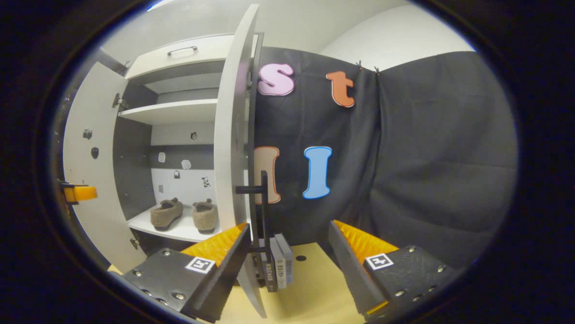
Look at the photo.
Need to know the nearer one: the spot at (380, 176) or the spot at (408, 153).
It looks like the spot at (408, 153) is nearer.
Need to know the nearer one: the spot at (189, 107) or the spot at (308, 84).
It looks like the spot at (189, 107) is nearer.
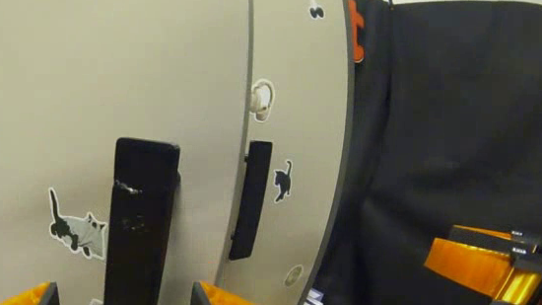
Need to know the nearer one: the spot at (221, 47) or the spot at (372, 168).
It looks like the spot at (221, 47) is nearer.
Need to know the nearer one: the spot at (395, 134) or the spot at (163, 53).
It looks like the spot at (163, 53) is nearer.
